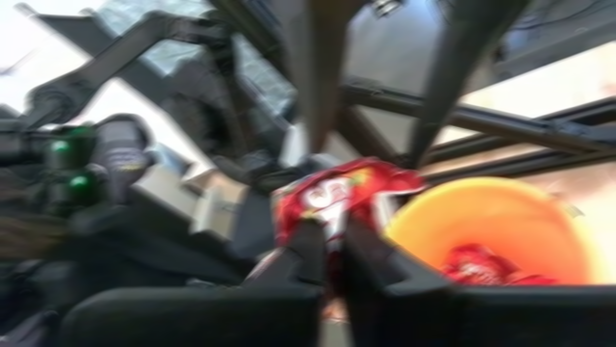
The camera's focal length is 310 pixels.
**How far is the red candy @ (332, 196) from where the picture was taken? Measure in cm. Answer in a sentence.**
From the viewpoint of this photo, the red candy @ (332, 196) is 9.7 cm away.

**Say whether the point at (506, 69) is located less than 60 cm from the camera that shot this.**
No

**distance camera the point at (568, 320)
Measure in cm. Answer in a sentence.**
Seen from the camera, the point at (568, 320) lies at a depth of 3.6 cm.

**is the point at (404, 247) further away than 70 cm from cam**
No

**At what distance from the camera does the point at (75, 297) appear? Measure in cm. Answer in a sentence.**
The point at (75, 297) sits 51.3 cm from the camera.

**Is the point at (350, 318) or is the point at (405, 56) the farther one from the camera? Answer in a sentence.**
When the point at (350, 318) and the point at (405, 56) are compared by camera distance, the farther is the point at (405, 56).

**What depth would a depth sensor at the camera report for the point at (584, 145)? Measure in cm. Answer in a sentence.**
In this image, the depth of the point at (584, 145) is roughly 32.1 cm.

